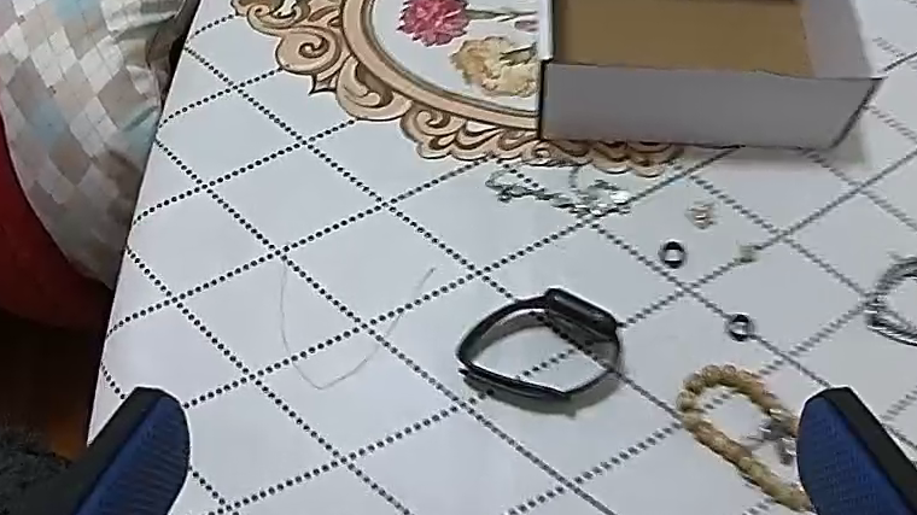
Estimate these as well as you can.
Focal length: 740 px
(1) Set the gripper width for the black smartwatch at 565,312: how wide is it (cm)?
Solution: ~5.4cm
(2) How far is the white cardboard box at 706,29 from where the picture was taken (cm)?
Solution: ~44.1cm
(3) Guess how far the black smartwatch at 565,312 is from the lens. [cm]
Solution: ~33.1cm
